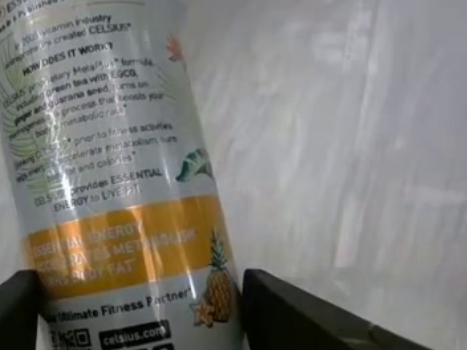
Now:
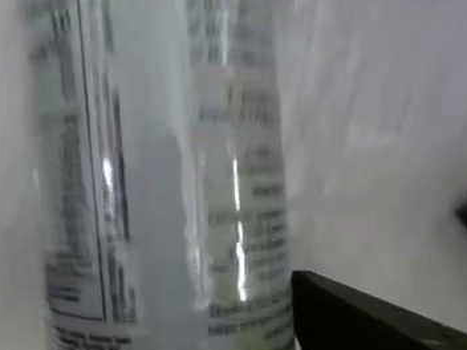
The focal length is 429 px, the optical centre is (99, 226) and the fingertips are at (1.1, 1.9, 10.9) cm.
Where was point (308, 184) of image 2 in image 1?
[361, 251]
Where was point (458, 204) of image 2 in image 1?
out of view
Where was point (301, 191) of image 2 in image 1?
[353, 259]
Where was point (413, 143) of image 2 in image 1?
out of view
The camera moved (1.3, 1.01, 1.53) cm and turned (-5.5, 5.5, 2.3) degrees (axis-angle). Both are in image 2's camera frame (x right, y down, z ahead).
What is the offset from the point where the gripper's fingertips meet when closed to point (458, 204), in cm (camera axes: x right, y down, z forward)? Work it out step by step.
Same point in image 1: out of view, so can't triangulate
Depth ≈ 14.0 cm
Right of the camera ≈ 11.9 cm
Down from the camera ≈ -0.7 cm
Offset = (right, down, depth) - fingertips = (11.9, -0.7, 14.0) - (1.1, 1.9, 10.9) = (10.8, -2.6, 3.1) cm
Between the fingers? no
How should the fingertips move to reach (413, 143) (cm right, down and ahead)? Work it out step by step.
Same point in image 1: out of view, so can't triangulate
Depth ≈ 13.9 cm
Right of the camera = (x - centre x) * depth / focal length = (413 - 99) * 13.9 / 429 = 10.2 cm
Down from the camera = (y - centre y) * depth / focal length = (143 - 226) * 13.9 / 429 = -2.7 cm
Offset = (right, down, depth) - fingertips = (10.2, -2.7, 13.9) - (1.1, 1.9, 10.9) = (9.1, -4.6, 3.0) cm
Between the fingers? no
